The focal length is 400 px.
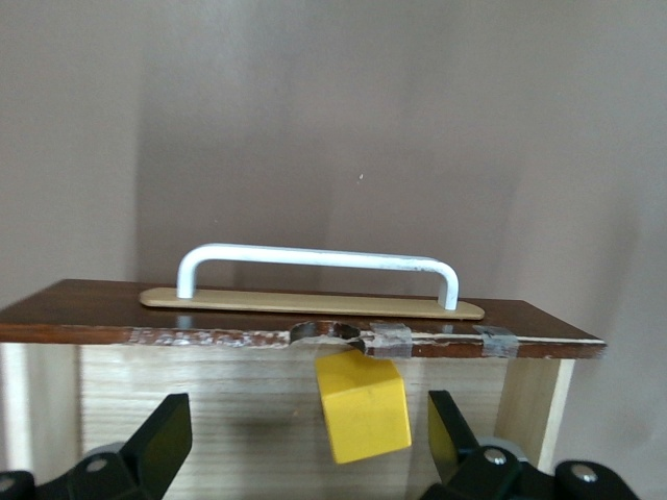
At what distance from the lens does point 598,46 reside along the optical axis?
374 millimetres

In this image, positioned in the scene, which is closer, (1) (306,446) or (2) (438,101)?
(1) (306,446)

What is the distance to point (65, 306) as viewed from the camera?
0.201 metres

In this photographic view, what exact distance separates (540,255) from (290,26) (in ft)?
1.073

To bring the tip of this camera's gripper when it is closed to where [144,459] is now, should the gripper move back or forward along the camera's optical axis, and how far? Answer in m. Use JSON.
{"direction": "back", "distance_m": 0.050}

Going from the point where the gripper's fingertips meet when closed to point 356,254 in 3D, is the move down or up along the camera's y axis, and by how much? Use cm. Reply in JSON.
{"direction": "up", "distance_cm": 5.8}

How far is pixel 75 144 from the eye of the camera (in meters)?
0.326

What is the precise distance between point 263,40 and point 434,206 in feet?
0.690

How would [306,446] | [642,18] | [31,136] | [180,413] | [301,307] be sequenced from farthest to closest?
[642,18]
[31,136]
[306,446]
[301,307]
[180,413]

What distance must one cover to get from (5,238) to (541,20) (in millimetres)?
500

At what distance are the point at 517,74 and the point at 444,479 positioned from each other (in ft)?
1.198

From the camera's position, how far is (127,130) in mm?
330

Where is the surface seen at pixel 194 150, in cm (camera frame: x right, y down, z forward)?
(-12.0, -8.6, 34.2)

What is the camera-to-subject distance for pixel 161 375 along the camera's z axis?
10.24 inches

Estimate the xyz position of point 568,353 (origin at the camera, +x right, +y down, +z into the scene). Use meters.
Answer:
(0.130, 0.057, 0.224)

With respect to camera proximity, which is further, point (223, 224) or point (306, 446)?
point (223, 224)

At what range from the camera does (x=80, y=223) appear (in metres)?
0.338

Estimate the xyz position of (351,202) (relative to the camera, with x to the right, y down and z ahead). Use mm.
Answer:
(14, -45, 373)

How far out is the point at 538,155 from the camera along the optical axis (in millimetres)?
392

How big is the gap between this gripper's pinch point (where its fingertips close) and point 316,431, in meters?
0.141

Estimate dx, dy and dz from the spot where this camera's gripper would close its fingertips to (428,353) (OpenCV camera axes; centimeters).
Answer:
(6.0, -0.6, 4.8)

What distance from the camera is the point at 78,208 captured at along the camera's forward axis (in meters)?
0.336

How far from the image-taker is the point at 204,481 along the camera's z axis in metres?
0.283

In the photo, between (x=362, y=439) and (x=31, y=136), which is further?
(x=31, y=136)

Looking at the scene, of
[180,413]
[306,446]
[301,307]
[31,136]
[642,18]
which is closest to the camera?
[180,413]

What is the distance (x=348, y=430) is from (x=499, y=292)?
0.258 meters

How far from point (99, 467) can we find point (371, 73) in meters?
0.337
